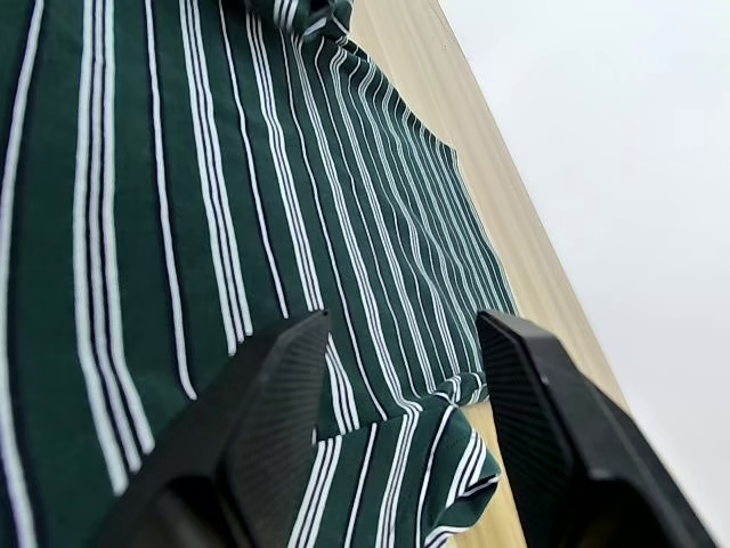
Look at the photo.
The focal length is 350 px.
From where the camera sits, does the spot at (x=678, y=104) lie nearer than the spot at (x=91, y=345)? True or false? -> false
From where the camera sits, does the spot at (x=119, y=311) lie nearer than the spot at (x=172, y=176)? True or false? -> true
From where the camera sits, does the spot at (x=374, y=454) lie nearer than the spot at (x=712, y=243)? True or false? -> true
